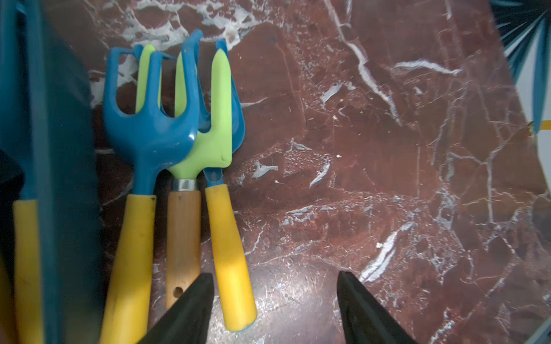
(1) Estimate how far the rake at pixel (230, 253) sits to the left or right of the gripper tips.
a: left: 3.4 cm b: right: 3.4 cm
Solution: a: left: 3.4 cm
(2) Moving forward 2 cm along where it's aimed, does the hand stay short of the rake at pixel (230, 253)?
a: Yes b: No
Solution: a: Yes
